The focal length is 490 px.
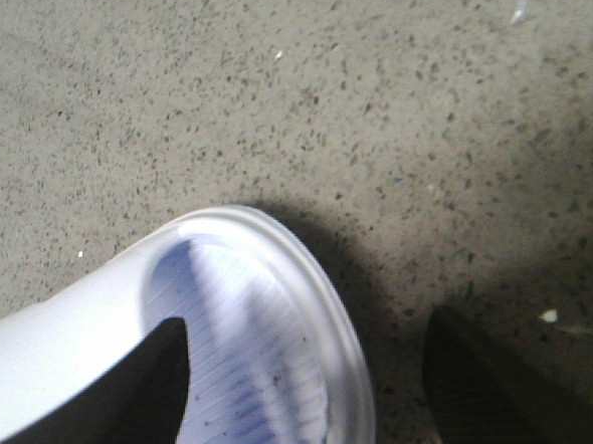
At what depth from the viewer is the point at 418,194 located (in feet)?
0.451

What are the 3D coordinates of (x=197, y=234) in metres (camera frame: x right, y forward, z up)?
(-0.030, 0.150, -0.004)

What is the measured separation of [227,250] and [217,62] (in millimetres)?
85

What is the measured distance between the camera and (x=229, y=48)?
18.9cm

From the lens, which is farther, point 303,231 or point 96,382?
point 303,231

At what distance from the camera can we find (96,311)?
0.143 m

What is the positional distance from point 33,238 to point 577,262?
237 mm

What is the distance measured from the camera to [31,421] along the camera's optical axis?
13.8cm

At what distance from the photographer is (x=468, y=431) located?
0.093 meters

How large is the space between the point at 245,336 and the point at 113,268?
4.7cm

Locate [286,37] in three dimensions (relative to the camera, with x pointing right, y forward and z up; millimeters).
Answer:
(-3, 174, 65)

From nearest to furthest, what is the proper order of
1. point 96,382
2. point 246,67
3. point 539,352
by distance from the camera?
1. point 96,382
2. point 539,352
3. point 246,67

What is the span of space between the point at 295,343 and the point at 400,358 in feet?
0.095

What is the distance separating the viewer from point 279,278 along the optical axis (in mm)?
130

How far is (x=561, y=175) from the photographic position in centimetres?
11.8

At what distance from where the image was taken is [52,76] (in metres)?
0.261

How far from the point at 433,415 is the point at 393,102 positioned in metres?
0.086

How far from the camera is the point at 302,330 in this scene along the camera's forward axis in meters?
0.128

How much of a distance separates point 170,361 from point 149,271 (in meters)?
0.051

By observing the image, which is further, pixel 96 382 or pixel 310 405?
pixel 310 405

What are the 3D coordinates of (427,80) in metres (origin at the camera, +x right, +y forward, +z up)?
(0.038, 0.141, 0.041)

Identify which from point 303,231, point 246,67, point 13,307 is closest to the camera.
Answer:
point 303,231
